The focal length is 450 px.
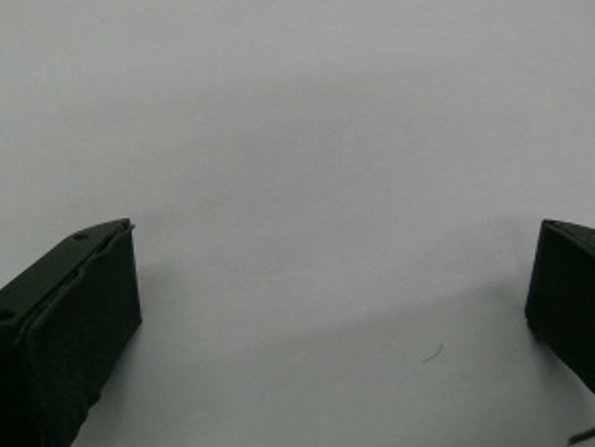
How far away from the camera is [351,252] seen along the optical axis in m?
0.106

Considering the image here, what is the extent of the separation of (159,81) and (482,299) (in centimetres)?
10.4

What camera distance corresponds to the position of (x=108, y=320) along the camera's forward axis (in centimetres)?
7.6

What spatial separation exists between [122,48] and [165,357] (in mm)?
95

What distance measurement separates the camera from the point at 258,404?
9.2cm

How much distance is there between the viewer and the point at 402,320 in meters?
0.099

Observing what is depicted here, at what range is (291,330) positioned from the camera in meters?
0.098

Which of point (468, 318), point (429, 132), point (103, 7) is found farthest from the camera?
point (103, 7)

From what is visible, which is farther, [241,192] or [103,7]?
[103,7]

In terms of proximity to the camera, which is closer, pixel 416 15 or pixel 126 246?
pixel 126 246

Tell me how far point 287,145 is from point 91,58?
0.067m

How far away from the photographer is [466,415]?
0.091 metres

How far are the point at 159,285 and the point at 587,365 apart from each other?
8.2 cm

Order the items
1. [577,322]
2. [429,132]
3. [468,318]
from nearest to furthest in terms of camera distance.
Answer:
[577,322] < [468,318] < [429,132]

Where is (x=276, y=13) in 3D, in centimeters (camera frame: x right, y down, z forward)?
(-0.7, -6.6, 13.9)

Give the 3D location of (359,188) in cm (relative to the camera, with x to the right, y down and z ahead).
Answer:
(1.6, -0.9, 11.3)

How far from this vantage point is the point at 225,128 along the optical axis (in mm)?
121

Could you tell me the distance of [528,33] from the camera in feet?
0.448

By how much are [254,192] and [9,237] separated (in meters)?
0.056

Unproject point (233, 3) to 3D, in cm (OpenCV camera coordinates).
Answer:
(-2.1, -7.1, 14.1)

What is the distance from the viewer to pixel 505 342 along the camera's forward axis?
9.1 cm

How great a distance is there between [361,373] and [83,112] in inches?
3.95

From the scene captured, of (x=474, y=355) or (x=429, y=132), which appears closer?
(x=474, y=355)
